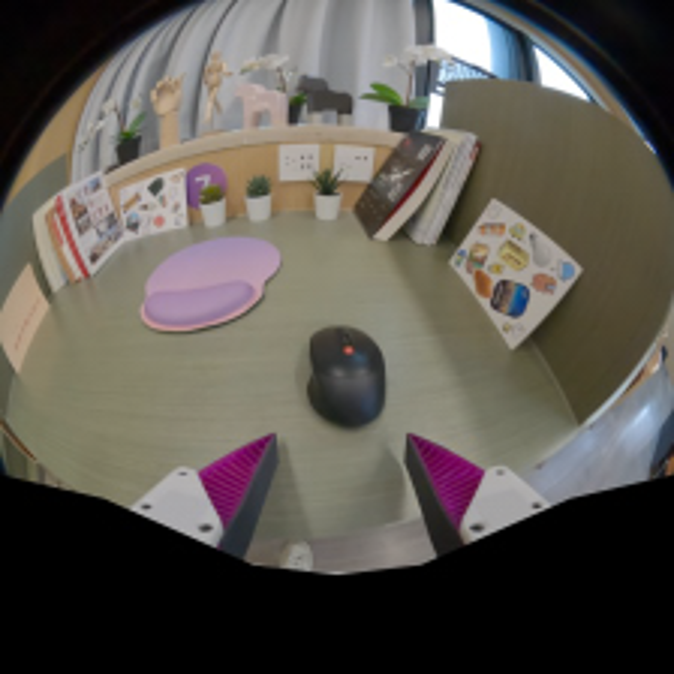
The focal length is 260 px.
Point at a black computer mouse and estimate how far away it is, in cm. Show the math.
Pixel: (347, 383)
Edges: (311, 377), (383, 377)
Size in pixels = 383 - 311 = 72 px
Actual size: about 5.9 cm
Distance from the camera = focal length * actual size / size in pixels = 260 * 5.9 / 72 = 21.3 cm
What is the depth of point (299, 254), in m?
0.412
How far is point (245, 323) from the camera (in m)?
0.295
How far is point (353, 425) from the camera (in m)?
0.209
